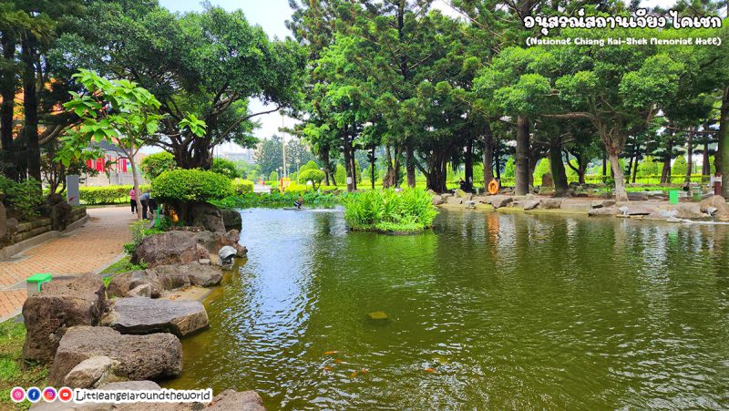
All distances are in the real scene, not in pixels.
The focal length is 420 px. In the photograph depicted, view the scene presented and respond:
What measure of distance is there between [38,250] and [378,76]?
23.1 metres

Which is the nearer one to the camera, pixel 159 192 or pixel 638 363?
pixel 638 363

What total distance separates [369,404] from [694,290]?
6423mm

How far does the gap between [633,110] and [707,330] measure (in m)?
17.1

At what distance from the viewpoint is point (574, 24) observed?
20141 millimetres

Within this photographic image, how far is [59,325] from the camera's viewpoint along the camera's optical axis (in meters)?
4.66

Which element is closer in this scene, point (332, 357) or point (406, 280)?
point (332, 357)

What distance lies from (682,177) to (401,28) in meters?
32.4

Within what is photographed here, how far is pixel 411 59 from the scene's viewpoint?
31.7m

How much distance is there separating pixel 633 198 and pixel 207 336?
80.6ft

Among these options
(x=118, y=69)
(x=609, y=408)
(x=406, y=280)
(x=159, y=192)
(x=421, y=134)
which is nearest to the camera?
(x=609, y=408)

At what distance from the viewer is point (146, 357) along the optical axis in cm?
425

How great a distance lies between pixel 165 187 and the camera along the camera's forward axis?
12.0m

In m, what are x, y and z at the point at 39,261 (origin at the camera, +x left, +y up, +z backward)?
(7.77, -1.33, -10.00)

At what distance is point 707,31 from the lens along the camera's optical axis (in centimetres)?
1767

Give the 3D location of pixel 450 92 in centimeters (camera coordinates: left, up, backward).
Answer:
(-551, 723, -2675)

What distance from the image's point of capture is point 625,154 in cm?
3822

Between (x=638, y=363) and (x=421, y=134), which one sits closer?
(x=638, y=363)

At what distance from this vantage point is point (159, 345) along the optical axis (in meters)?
4.44

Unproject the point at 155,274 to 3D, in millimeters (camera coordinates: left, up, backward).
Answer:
(3789, -1255, -7570)

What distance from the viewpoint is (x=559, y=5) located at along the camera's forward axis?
2523 centimetres

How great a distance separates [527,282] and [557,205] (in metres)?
15.6

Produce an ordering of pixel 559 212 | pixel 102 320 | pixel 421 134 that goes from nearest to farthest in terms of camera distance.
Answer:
pixel 102 320, pixel 559 212, pixel 421 134
